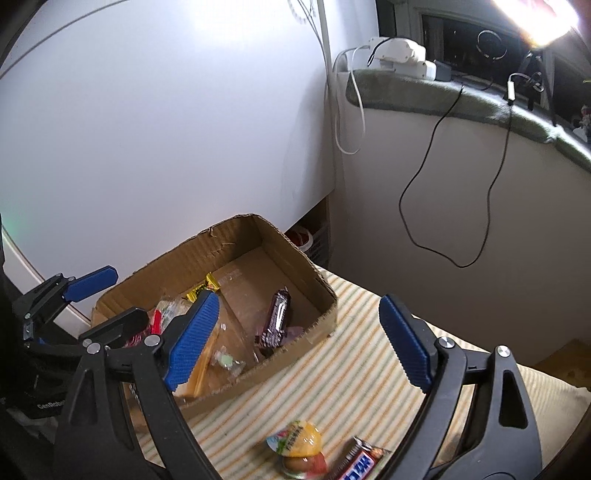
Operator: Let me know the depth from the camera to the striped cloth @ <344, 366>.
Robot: 18.8 cm.
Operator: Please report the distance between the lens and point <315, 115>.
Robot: 43.3 cm.
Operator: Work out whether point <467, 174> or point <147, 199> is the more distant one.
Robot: Point <467, 174>.
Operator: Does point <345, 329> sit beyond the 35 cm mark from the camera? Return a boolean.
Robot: False
